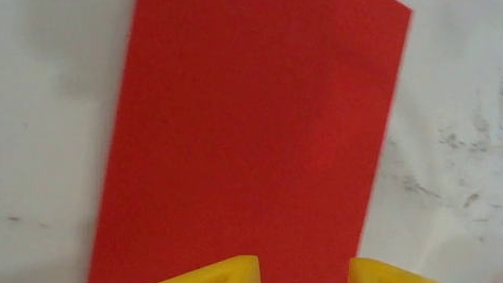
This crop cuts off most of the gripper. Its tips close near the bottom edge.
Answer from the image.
**Determine the left-right offset of the red paper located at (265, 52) from the fingertips.**
Maybe 12 mm to the left.

**How far is the red paper in front of your fingers, counting only the gripper's forward direction?**
I'd say 45 mm.

**What vertical correction in the tool frame aligns the tool tip with the red paper?**
Jog 39 mm up.

